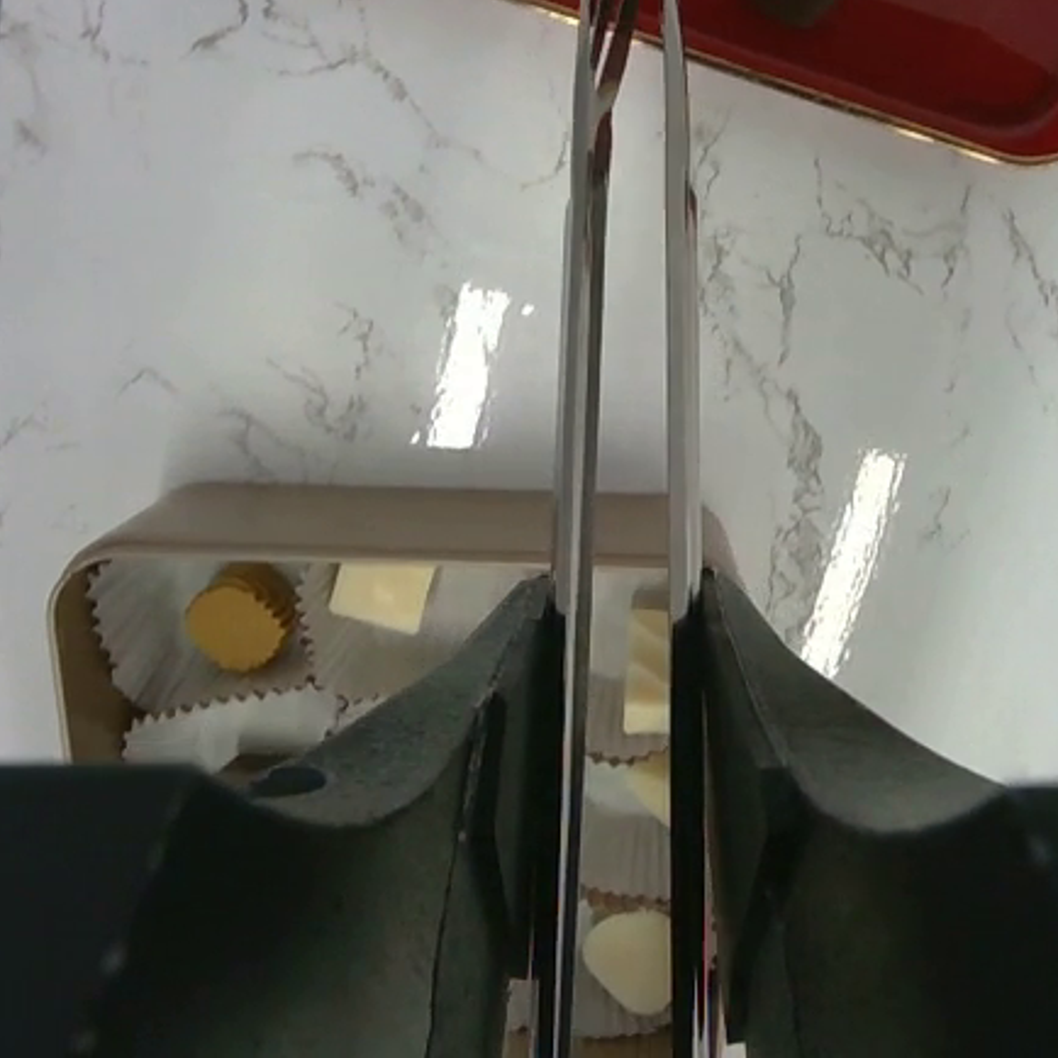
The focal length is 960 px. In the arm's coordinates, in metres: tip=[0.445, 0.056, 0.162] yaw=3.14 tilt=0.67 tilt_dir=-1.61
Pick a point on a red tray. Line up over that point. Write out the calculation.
Red tray: at (1010, 35)
Spot straight below the gripper: (616, 435)
Gap right in the picture ≈ 0.111 m
Gap up in the picture ≈ 0.113 m
Picture right, in the arm's axes = (cos(yaw), sin(yaw)) = (cos(3.14), sin(3.14)) = (-1.000, 0.002)
Picture up, in the arm's axes = (-sin(yaw), cos(yaw)) = (-0.002, -1.000)
Move = gap right × picture right + gap up × picture up = 0.111 × (-1.000, 0.002) + 0.113 × (-0.002, -1.000) = (-0.111, -0.113) m
Goal = tip + move = (0.445, 0.056) + (-0.111, -0.113) = (0.334, -0.057) m
Distance to move = √((-0.111)² + (-0.113)²) = 0.158 m
Lined up before the move (within 0.02 m)? 0.158 ≥ 0.02, so no
